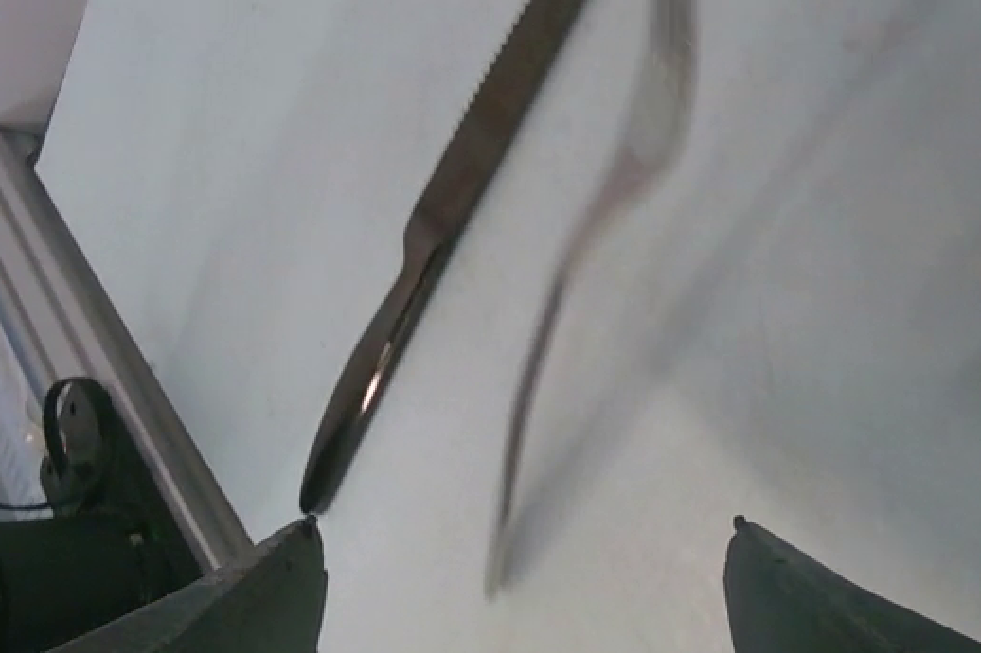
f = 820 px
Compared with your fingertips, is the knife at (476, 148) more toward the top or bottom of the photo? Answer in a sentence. The knife at (476, 148) is closer to the top edge than the fingertips.
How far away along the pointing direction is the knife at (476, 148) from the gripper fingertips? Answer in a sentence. That'd be 136 mm.
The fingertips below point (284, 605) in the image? No.
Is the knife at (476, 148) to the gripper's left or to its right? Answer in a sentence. I'd say left.
